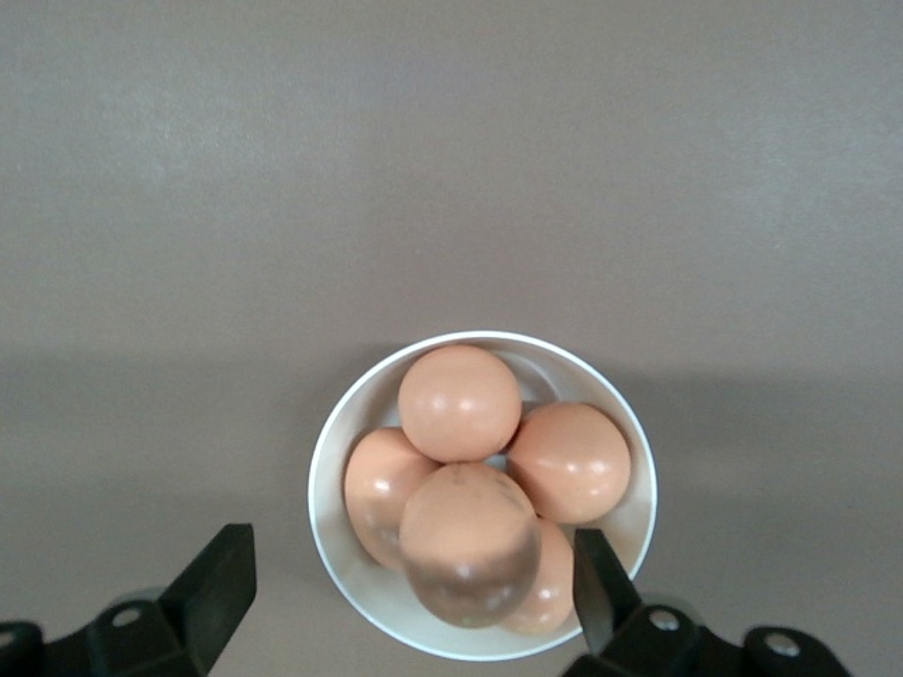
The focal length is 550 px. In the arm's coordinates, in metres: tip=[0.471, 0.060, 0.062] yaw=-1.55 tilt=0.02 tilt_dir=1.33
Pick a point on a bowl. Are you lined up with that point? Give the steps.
Bowl: at (428, 635)
Going straight down, the gripper lands at: (419, 539)
Offset right in the image ≈ 0.000 m
Offset up in the image ≈ -0.049 m
Image right, in the arm's axes = (cos(yaw), sin(yaw)) = (cos(-1.55), sin(-1.55)) = (0.021, -1.000)
Image up, in the arm's axes = (-sin(yaw), cos(yaw)) = (1.000, 0.021)
Move = offset right * image right + offset up * image up = 0.000 * (0.021, -1.000) + (-0.049) * (1.000, 0.021) = (-0.049, -0.001) m
Target = tip + move = (0.471, 0.060) + (-0.049, -0.001) = (0.422, 0.059) m
Length of the move = sqrt((-0.049)^2 + (-0.001)^2) = 0.049 m
Lined up (within 0.02 m)? 0.049 >= 0.02, so no
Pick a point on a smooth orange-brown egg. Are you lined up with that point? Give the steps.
Smooth orange-brown egg: at (569, 454)
Going straight down, the gripper lands at: (419, 539)
Offset right in the image ≈ 0.047 m
Offset up in the image ≈ 0.020 m
Image right, in the arm's axes = (cos(yaw), sin(yaw)) = (cos(-1.55), sin(-1.55)) = (0.021, -1.000)
Image up, in the arm's axes = (-sin(yaw), cos(yaw)) = (1.000, 0.021)
Move = offset right * image right + offset up * image up = 0.047 * (0.021, -1.000) + 0.020 * (1.000, 0.021) = (0.021, -0.047) m
Target = tip + move = (0.471, 0.060) + (0.021, -0.047) = (0.492, 0.013) m
Length of the move = sqrt(0.021^2 + (-0.047)^2) = 0.051 m
Lined up (within 0.02 m)? 0.051 >= 0.02, so no
